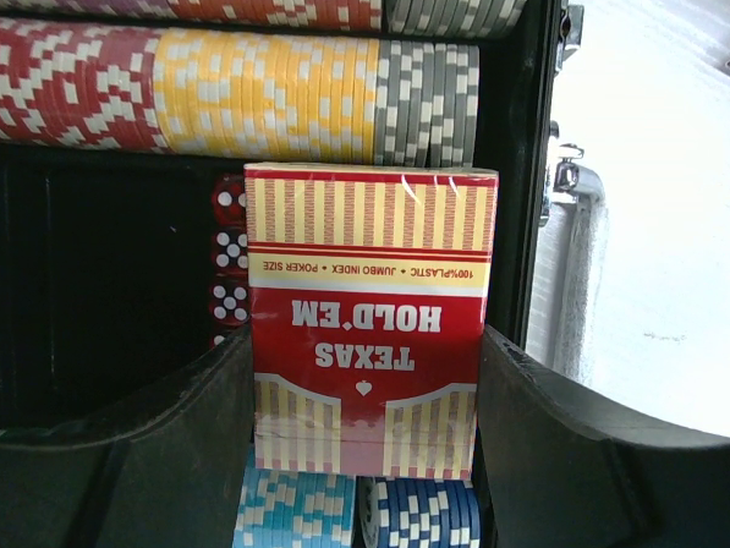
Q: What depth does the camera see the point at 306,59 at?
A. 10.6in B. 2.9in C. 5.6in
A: C
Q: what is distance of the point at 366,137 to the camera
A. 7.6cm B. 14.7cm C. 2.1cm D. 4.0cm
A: B
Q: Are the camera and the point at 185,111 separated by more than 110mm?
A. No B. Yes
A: B
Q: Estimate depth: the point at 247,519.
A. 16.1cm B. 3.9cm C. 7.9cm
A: A
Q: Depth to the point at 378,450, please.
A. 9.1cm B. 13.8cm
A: B
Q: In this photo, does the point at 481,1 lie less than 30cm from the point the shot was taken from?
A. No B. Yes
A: B
